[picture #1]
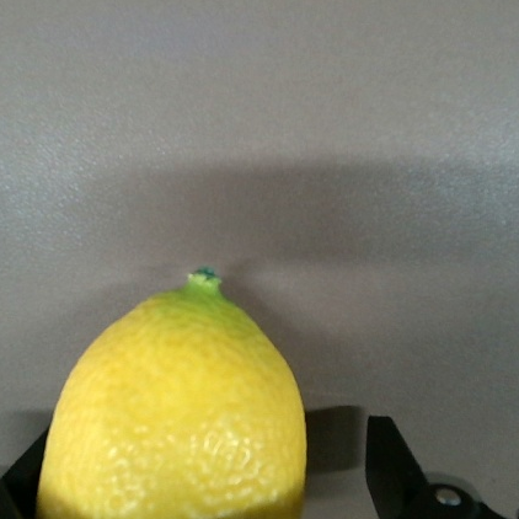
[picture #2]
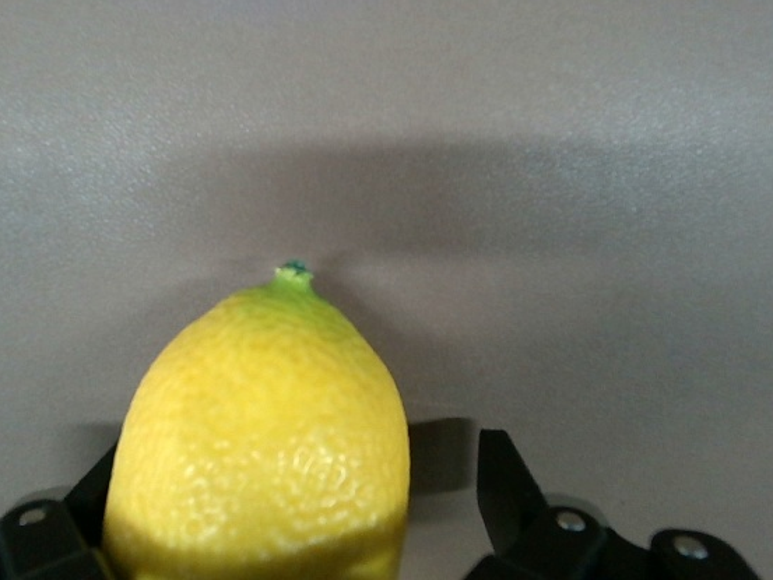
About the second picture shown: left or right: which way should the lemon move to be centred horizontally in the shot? Right
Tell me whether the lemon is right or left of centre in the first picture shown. Left
